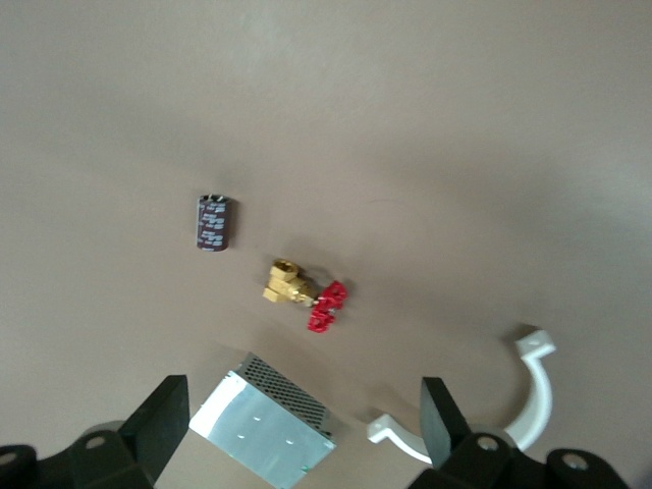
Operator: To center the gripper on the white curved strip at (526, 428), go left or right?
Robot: right
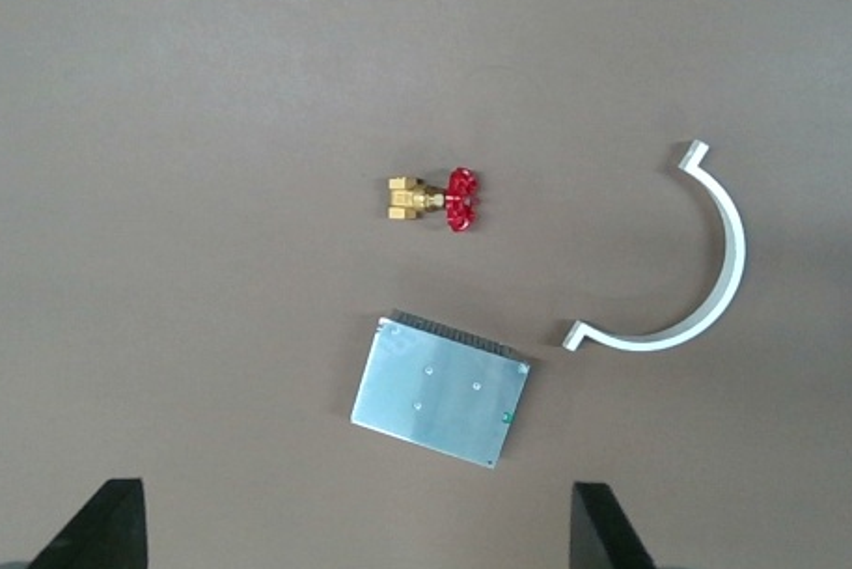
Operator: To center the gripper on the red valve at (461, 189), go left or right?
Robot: right
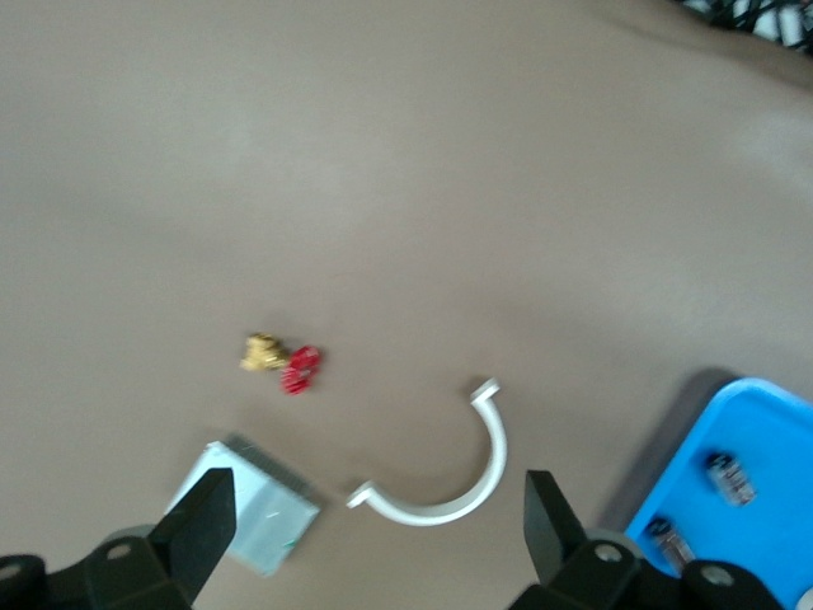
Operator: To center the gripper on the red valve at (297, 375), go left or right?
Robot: left
